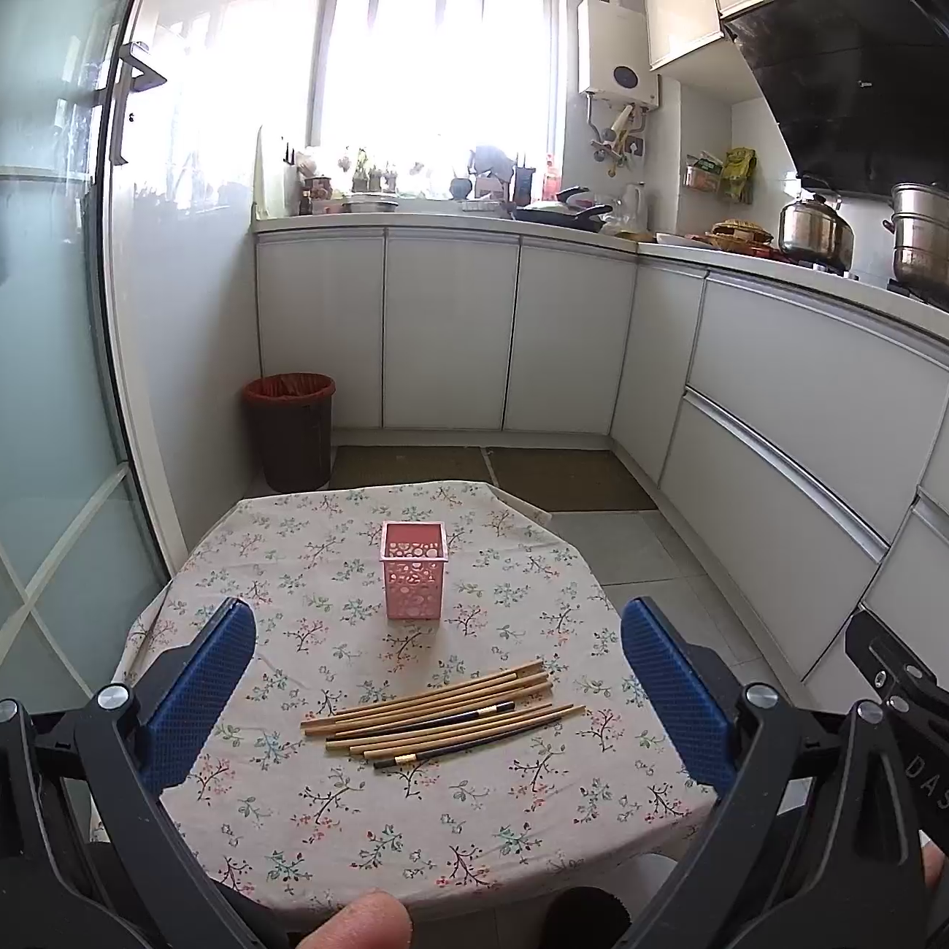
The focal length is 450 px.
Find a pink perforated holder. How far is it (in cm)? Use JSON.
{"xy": [414, 561], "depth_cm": 49.6}
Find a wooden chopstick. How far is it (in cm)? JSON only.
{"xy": [523, 670], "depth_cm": 47.7}
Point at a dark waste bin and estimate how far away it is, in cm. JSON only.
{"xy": [288, 406], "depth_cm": 111.7}
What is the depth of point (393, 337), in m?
1.334
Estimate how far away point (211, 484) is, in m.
1.004
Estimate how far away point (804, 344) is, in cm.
62.0
